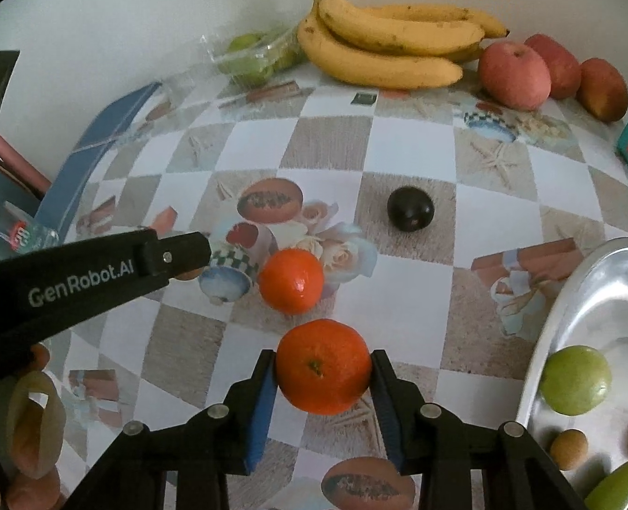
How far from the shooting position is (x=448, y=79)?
0.670 ft

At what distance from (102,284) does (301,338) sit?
0.240 ft

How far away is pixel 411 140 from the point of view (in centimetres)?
20.1

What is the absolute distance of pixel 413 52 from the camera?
201 millimetres

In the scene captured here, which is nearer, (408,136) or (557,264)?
(557,264)

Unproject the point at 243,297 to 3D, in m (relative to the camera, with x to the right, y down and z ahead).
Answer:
(-0.046, 0.027, 0.183)

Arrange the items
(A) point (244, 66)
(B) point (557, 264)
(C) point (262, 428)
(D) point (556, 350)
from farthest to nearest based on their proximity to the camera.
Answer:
(A) point (244, 66)
(B) point (557, 264)
(D) point (556, 350)
(C) point (262, 428)

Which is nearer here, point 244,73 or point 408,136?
point 408,136

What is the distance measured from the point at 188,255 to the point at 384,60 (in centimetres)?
23.3

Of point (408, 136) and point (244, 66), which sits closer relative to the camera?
point (408, 136)

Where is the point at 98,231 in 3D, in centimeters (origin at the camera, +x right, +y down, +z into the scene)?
(-24.8, -3.5, 26.3)

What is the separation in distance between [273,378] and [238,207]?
14.6 cm

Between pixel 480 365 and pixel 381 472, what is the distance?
8.1cm

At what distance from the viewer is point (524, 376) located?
0.120 metres

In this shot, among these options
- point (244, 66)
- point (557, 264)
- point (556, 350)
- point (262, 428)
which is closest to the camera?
point (262, 428)

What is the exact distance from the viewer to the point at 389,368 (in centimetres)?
9.9

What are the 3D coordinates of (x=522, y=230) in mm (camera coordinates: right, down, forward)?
(138, -20, 154)

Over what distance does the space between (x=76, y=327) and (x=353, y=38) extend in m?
0.396

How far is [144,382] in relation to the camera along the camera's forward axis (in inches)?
6.85

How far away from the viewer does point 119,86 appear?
0.437 m

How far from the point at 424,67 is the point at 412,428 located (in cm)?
26.8

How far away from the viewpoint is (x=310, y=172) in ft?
0.691

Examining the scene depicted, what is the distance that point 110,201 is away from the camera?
27.6cm
